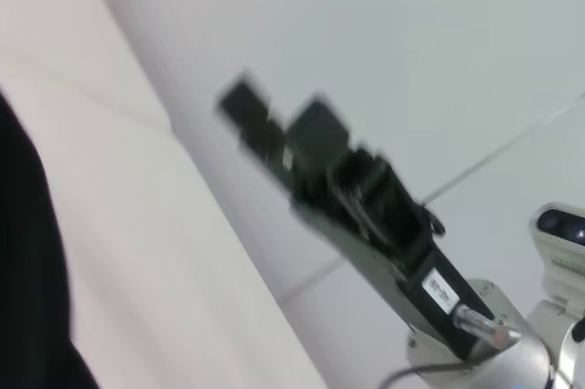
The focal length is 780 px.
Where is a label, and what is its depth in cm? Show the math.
Pixel: (437, 288)
Endpoints: (427, 276), (454, 307)
Span in the image = sqrt((454 - 427)^2 + (307 - 276)^2) = 41 px
True span: about 2.2 cm
Distance = focal length * true span / span in the image = 780 * 2.2 / 41 = 41.9 cm
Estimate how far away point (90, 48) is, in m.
0.663
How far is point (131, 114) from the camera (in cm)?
67.3
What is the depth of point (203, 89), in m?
0.823
